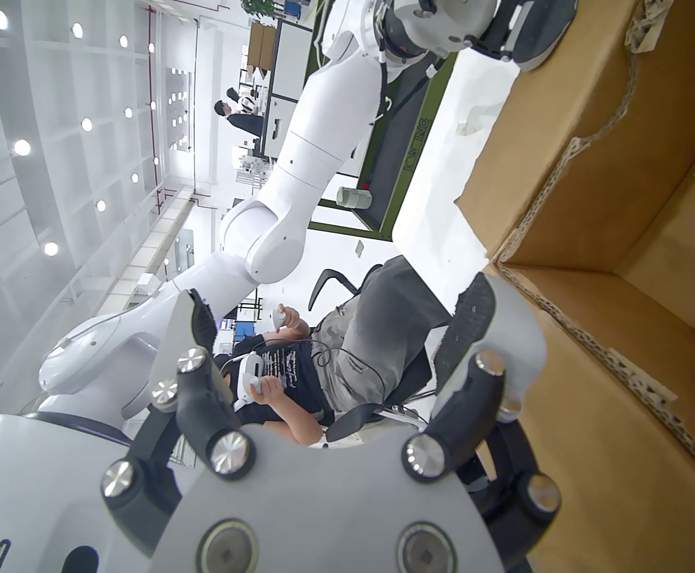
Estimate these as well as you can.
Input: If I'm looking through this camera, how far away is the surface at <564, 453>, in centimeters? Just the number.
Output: 13.2
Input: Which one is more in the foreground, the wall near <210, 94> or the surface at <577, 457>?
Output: surface at <577, 457>
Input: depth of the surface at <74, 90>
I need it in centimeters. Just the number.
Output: 361.8
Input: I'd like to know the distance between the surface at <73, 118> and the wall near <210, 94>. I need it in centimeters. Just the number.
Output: 259.8
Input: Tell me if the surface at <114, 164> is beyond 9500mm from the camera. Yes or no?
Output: no
